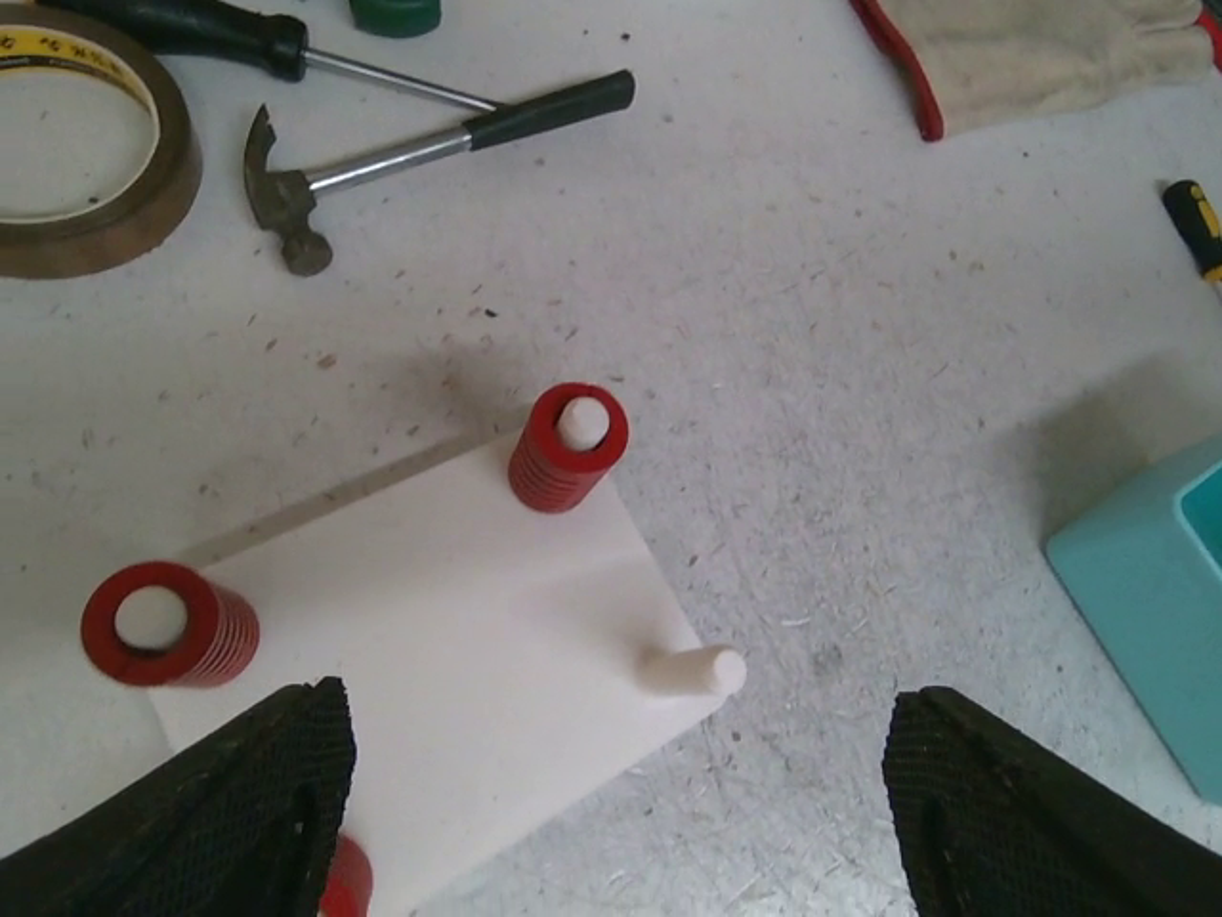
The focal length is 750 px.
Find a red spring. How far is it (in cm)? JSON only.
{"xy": [568, 457], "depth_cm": 21.6}
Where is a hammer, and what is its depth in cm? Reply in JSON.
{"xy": [384, 161], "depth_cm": 29.5}
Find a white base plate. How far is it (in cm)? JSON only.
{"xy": [442, 633], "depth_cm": 24.1}
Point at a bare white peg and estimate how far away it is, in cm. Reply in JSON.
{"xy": [697, 669], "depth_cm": 20.9}
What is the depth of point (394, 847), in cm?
22.0
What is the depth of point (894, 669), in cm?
29.6
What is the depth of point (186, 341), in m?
0.259
